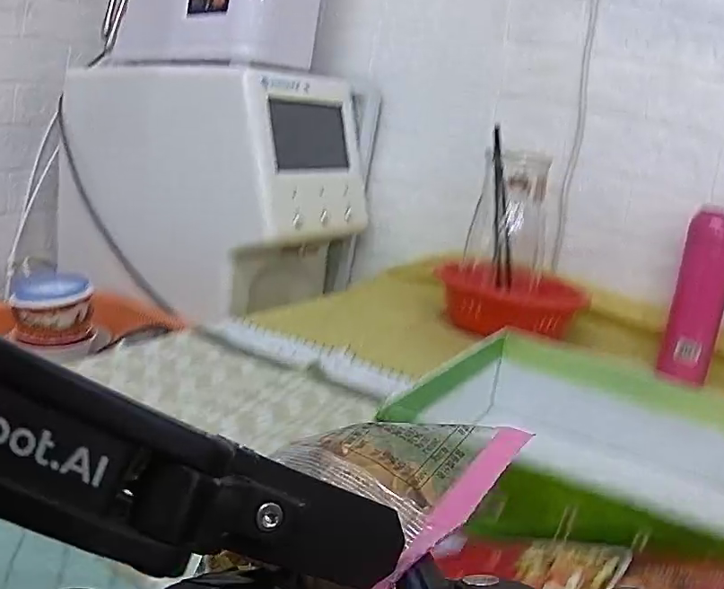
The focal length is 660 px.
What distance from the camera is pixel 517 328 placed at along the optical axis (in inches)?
27.83

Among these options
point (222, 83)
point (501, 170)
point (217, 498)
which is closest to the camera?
point (217, 498)

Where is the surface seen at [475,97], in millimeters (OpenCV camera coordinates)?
(152, -267, 868)

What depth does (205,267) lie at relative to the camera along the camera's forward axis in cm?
84.6

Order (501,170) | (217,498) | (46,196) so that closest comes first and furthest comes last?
(217,498) < (501,170) < (46,196)

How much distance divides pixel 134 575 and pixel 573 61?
30.08 inches

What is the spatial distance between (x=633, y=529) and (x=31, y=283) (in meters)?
0.772

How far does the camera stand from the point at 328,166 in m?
0.886

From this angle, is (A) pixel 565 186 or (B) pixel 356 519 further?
(A) pixel 565 186

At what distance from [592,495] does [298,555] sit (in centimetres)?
23.0

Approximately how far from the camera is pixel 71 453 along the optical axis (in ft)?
0.203

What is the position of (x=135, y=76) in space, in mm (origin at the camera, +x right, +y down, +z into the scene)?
(-310, -311, 867)

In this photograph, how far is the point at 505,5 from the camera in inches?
32.49

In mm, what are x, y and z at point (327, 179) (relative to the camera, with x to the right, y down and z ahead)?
(-44, -154, 883)

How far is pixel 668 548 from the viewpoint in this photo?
0.265 m

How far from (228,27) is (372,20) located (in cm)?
23.2

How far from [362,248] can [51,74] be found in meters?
0.611

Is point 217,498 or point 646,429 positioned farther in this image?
point 646,429

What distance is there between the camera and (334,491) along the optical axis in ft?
0.314

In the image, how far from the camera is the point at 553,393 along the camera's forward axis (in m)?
0.496

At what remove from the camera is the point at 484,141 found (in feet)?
2.857

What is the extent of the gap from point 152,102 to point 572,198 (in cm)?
56.2
